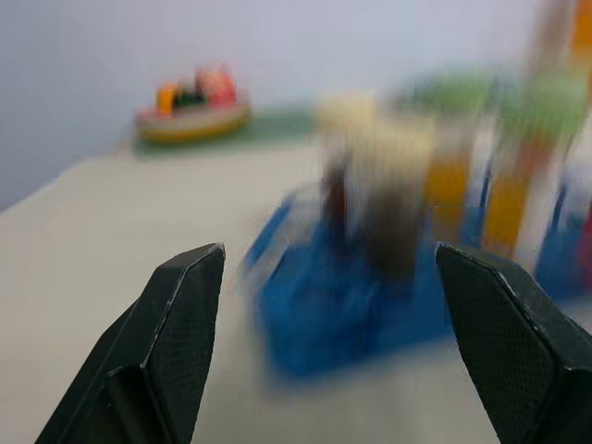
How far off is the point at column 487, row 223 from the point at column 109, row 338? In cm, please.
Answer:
That's roughly 19.5 cm.
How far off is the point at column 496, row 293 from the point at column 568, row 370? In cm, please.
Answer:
That's roughly 1.9 cm.
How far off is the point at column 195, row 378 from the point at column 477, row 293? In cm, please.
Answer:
That's roughly 6.3 cm.
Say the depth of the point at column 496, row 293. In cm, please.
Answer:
It's 7.2 cm away.
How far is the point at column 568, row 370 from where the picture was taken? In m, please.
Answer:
0.056 m from the camera.
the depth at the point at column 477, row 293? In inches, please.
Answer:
Around 3.1 in.
